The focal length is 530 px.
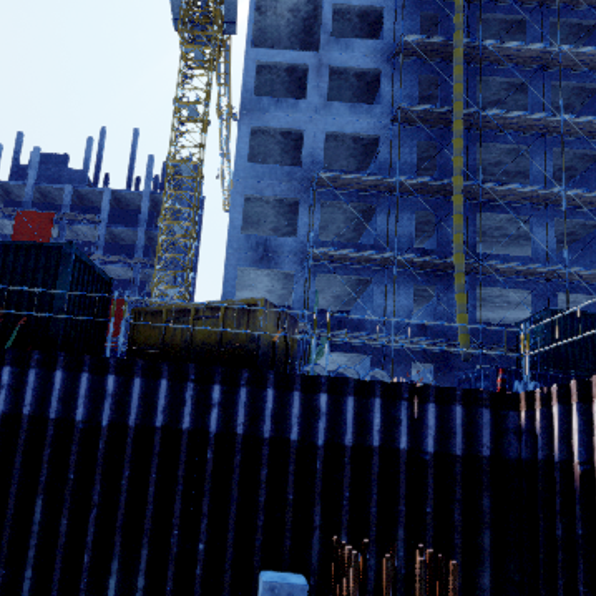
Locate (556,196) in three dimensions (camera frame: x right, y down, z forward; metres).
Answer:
(12.50, -4.77, 28.94)

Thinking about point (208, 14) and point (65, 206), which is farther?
point (65, 206)

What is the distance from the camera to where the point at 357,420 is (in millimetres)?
9975

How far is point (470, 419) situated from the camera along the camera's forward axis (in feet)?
33.7

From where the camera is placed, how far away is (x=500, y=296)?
102 feet

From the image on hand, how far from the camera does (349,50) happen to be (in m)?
31.5

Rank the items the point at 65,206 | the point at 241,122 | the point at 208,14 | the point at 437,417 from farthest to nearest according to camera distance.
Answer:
the point at 65,206, the point at 208,14, the point at 241,122, the point at 437,417

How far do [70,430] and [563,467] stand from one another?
8.41 meters

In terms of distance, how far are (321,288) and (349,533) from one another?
22521 millimetres

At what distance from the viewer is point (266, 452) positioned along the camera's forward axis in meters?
9.48

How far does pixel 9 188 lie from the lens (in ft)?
176

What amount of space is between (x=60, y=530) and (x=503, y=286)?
2491 cm

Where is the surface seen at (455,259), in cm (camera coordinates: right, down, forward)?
(696, -156, 2574)

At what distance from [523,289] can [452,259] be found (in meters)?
4.63

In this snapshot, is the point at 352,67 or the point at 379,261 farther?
the point at 352,67

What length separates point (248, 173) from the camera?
2872 centimetres

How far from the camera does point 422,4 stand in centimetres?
3293

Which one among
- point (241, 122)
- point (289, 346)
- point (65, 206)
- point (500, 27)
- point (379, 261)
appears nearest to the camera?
point (289, 346)

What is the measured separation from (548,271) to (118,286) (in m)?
41.1

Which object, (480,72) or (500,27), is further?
(500,27)

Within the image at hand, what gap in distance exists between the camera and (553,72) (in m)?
32.5

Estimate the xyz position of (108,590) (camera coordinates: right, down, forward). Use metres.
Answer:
(-3.31, 5.11, 8.45)

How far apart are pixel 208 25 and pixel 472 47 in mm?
22517
